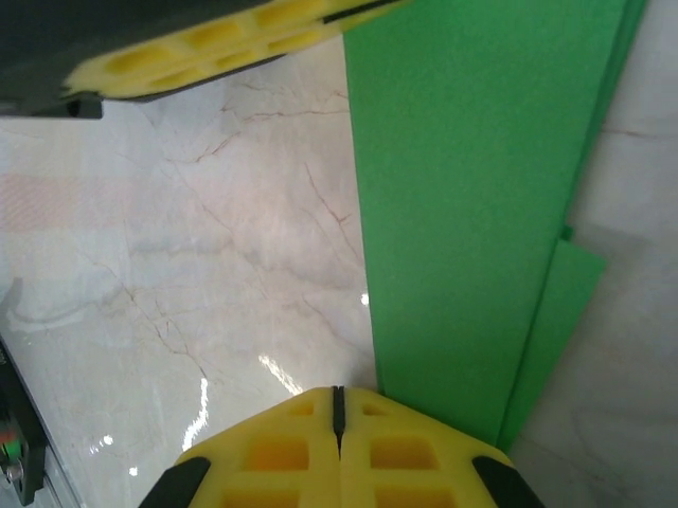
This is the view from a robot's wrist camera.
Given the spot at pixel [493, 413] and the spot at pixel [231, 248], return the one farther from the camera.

the spot at pixel [231, 248]

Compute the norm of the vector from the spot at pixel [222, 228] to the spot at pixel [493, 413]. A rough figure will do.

roughly 8 cm

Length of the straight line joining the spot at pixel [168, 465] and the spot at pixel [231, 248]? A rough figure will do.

roughly 10 cm

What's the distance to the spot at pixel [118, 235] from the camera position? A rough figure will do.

roughly 16 cm

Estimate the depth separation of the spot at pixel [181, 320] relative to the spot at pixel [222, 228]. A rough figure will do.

roughly 2 cm

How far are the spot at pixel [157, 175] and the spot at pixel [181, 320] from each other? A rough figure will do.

roughly 5 cm

